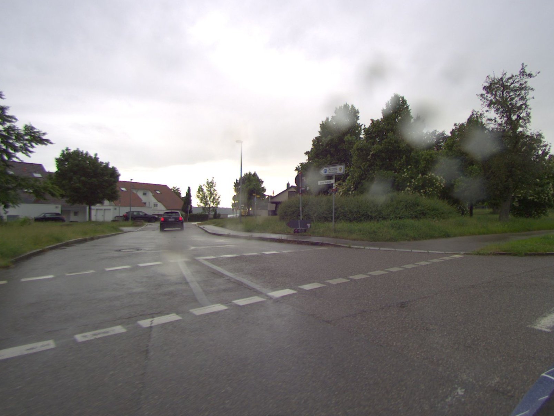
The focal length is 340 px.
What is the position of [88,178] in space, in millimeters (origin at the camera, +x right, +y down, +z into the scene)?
(-20745, -3160, 37735)

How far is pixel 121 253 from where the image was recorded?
8909 millimetres

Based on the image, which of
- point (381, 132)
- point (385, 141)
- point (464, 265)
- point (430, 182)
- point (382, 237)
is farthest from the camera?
point (381, 132)

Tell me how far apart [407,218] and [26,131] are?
1979cm

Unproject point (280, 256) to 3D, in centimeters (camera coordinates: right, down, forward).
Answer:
(11, 122, 897)

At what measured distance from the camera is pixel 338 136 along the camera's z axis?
32.4m

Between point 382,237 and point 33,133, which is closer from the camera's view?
point 382,237

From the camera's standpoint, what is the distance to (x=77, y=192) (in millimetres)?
34278

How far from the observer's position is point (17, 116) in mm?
17866

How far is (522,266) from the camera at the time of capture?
8335 millimetres

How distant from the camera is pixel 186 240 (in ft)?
42.0

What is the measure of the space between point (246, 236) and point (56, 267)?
8377 millimetres

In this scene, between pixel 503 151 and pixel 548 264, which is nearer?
pixel 548 264

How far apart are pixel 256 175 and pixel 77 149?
1266 inches

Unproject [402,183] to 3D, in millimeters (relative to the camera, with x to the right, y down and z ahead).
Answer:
(8488, -1616, 23276)

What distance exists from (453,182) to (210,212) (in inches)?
2060

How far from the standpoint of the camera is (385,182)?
2397cm

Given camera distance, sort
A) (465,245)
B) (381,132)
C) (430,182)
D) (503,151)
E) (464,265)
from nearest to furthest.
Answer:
1. (464,265)
2. (465,245)
3. (503,151)
4. (430,182)
5. (381,132)

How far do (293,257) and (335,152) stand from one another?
25750 mm

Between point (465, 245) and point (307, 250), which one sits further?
point (465, 245)

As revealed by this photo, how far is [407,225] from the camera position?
14927mm

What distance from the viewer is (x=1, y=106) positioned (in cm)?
1687

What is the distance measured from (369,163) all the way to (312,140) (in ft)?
32.1
